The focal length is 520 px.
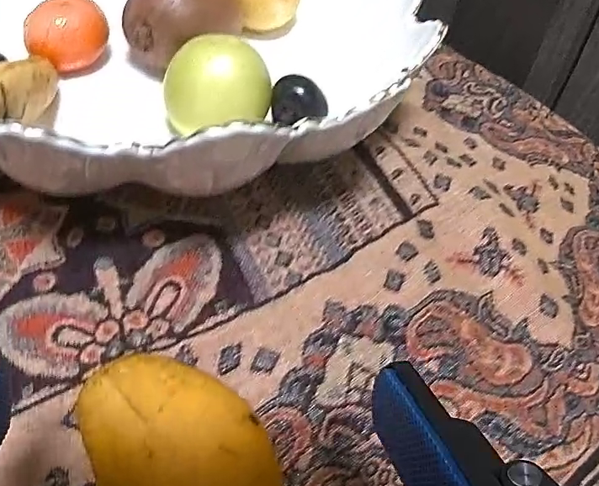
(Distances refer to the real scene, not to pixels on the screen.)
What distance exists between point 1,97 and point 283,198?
123mm

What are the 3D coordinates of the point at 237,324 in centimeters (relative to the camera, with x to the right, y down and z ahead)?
(-2.2, 2.9, 18.3)

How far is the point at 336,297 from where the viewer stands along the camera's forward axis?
19.9 centimetres

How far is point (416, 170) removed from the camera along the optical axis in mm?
249

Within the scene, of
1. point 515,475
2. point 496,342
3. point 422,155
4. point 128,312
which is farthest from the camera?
point 422,155

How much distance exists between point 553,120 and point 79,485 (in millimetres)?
334

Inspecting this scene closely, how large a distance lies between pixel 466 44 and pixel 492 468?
0.41 m

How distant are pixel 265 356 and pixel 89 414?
0.07 m

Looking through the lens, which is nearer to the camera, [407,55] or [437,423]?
[437,423]

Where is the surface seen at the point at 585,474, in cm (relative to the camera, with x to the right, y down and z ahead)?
(11.7, 8.9, 16.7)

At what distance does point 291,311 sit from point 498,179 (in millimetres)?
143

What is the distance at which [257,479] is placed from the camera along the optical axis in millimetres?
121

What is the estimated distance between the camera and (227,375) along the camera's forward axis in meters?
0.17

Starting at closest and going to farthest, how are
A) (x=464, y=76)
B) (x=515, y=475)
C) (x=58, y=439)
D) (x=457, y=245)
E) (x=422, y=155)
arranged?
(x=515, y=475), (x=58, y=439), (x=457, y=245), (x=422, y=155), (x=464, y=76)

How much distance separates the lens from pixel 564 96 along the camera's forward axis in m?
0.36

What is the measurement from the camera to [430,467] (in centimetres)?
8.7

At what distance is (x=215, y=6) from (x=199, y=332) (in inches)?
6.11

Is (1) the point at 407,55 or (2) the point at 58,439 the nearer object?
(2) the point at 58,439

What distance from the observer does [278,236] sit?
211 mm

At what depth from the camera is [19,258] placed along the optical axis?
7.05 inches

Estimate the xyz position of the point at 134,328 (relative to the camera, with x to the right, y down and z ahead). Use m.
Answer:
(-0.056, 0.030, 0.171)

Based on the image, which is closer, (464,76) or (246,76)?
(246,76)

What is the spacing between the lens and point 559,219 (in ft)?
0.82
